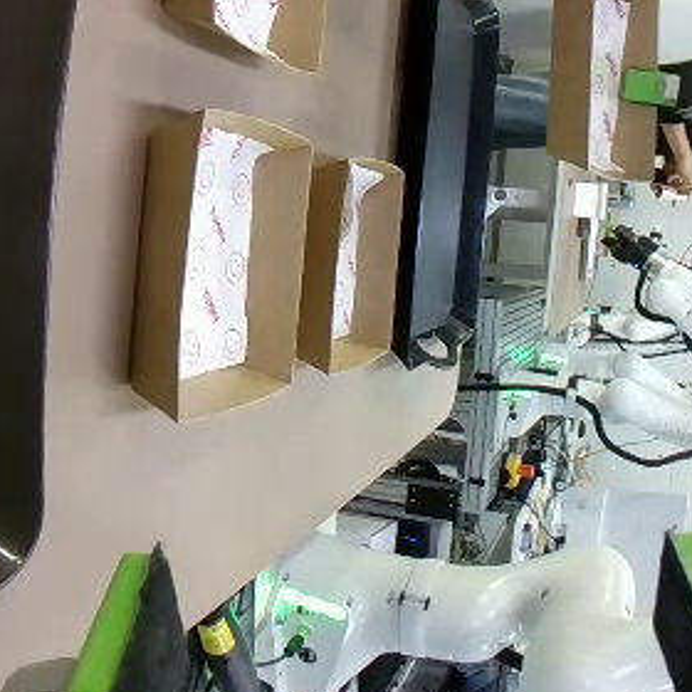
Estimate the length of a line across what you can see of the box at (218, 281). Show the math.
True size ≈ 15.6 cm
Edge pixels: (207, 414), (232, 116)
Size in the image = √((232 − 207)² + (414 − 116)²) = 299 px
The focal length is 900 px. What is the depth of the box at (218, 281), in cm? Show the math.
Depth = focal length × true size ÷ size in the image = 900 × 15.6 ÷ 299 = 47.0 cm
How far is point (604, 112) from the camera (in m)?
0.583
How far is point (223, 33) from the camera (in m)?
0.448
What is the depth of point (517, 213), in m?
2.814
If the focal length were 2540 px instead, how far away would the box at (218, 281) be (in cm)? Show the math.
Depth = focal length × true size ÷ size in the image = 2540 × 15.6 ÷ 299 = 132.5 cm
